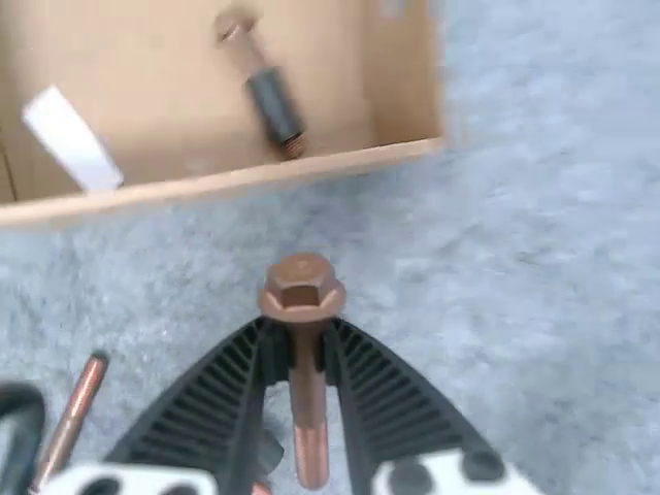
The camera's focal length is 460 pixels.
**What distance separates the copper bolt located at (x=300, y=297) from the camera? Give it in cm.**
11.8 centimetres

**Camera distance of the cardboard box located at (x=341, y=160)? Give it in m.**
0.189 metres

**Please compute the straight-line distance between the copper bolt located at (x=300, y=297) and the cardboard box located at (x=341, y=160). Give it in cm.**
8.6 centimetres

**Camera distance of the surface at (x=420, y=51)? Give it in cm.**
20.5 centimetres

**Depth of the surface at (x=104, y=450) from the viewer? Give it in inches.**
9.2 inches

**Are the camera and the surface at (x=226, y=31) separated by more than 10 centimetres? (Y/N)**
Y

